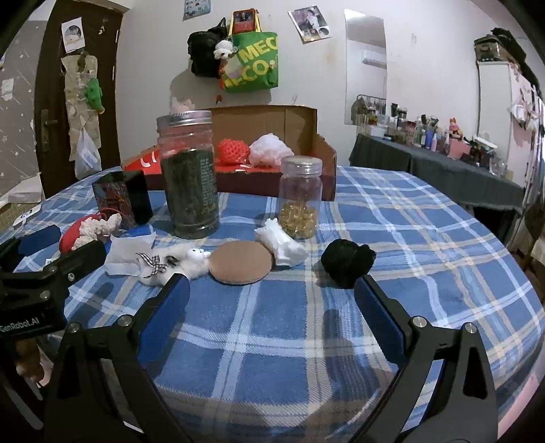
- What's the camera's distance to the small jar at (x=300, y=198)?
- 200mm.
- Camera distance of the black fluffy ball at (x=347, y=261)?
- Roughly 144mm from the viewpoint.
- Quick one: the checked bow at (x=155, y=264) or the point at (x=301, y=161), which is farther out from the camera?
- The point at (x=301, y=161) lies farther out.
- Guess how far the pale pink puff at (x=271, y=150) is from the lens.
- The depth is 428mm.
- How far is the point at (x=346, y=330) from where the picture was taken?
- About 116mm from the camera.
- dist the checked bow at (x=155, y=264) to the pale pink puff at (x=271, y=150)?
- Somewhere around 342mm.
- Need to know the nearer one: the point at (x=407, y=71) or the point at (x=419, y=207).
- The point at (x=419, y=207), I think.
- How far is it from the black fluffy ball at (x=347, y=261) over to the small jar at (x=300, y=198)?
- Straight line: 80mm.
